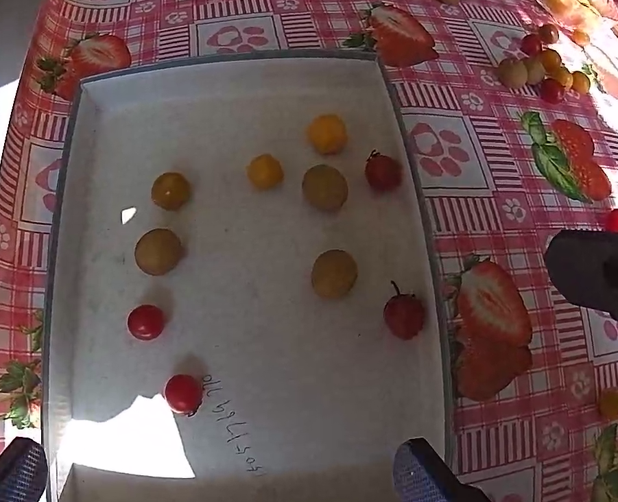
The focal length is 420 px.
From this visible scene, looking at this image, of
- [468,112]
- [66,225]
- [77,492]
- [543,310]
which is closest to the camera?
[77,492]

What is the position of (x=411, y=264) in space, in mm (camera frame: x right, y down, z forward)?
(61, 7, 247)

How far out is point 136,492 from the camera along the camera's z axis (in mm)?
188

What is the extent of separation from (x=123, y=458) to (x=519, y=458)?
0.24m

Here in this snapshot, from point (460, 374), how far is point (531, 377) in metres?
0.05

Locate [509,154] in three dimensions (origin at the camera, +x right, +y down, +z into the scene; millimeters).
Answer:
(153, -76, 288)

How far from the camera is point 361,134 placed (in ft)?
0.91

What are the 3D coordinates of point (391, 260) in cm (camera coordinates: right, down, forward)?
(4.9, 0.5, 24.7)

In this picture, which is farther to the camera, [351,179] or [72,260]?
[351,179]

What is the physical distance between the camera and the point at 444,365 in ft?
0.65

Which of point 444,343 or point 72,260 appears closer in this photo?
point 444,343

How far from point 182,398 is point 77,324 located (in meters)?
0.08

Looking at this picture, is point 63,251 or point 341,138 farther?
point 341,138

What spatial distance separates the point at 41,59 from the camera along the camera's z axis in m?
0.26

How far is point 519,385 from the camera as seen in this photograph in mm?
230

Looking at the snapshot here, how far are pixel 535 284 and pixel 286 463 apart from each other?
7.63 inches

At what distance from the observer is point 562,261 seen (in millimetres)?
94

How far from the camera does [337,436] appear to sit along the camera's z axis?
209 mm

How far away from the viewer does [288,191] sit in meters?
0.26

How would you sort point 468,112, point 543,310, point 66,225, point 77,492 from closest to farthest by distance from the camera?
point 77,492 < point 66,225 < point 543,310 < point 468,112

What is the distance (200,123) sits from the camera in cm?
27.4

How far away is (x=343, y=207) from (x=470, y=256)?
0.284 feet

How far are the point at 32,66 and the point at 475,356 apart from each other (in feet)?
1.19
